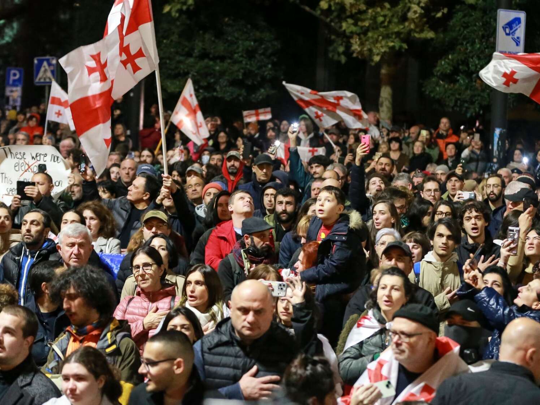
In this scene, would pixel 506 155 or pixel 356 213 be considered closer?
pixel 356 213

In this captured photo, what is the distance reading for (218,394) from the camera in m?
10.4

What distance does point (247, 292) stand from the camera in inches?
422

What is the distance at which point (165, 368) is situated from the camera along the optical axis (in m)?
10.2

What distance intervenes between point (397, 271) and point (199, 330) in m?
1.34

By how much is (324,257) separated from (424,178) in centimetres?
854

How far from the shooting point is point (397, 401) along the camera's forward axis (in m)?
10.0

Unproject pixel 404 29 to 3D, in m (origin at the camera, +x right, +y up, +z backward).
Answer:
(2.73, 3.53, -40.98)

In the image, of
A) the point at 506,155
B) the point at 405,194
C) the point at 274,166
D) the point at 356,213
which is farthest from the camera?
the point at 506,155

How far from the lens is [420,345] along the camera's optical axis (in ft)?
33.2

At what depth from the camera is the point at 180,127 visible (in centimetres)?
3100

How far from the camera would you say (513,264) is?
16967 mm

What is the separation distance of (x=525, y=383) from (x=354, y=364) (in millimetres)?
2648

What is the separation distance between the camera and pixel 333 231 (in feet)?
49.5

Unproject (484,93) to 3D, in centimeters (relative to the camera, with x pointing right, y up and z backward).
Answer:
(429, 218, -4015)

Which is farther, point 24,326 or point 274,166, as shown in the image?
point 274,166

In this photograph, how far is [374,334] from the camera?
12.6 metres

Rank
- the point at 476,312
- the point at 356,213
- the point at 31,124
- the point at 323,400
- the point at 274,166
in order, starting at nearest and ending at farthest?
the point at 323,400
the point at 476,312
the point at 356,213
the point at 274,166
the point at 31,124

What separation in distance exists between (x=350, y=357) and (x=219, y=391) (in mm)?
2095

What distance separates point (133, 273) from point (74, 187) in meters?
8.66

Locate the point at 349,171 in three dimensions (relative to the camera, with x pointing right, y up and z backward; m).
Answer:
(1.04, 0.40, -26.24)

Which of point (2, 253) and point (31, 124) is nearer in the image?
point (2, 253)

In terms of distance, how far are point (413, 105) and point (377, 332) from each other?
138ft
